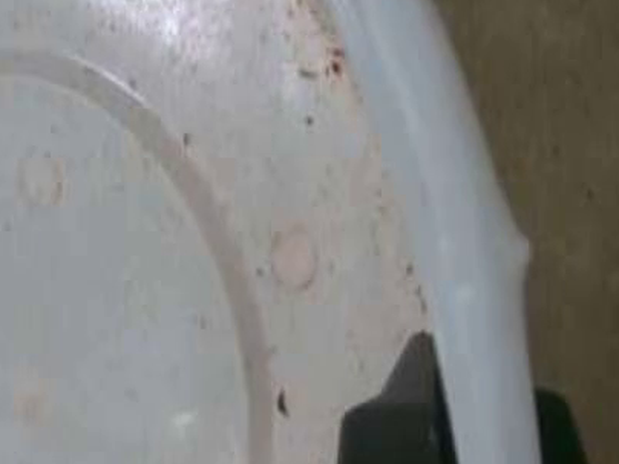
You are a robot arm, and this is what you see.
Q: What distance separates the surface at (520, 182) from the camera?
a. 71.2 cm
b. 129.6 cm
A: a.
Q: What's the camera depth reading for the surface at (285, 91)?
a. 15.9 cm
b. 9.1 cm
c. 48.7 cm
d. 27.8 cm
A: a.
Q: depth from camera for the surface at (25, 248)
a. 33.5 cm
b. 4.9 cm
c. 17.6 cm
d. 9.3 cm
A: c.
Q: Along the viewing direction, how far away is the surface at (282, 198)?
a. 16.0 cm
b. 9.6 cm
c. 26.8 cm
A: a.
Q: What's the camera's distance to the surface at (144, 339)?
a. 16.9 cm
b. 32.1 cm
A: a.
